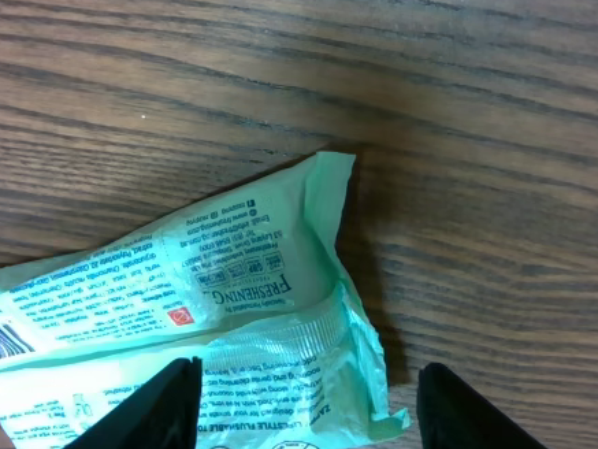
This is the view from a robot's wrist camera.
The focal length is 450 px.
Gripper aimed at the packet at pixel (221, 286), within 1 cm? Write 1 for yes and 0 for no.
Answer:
0
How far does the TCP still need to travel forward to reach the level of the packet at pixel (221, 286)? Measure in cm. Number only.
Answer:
2.2
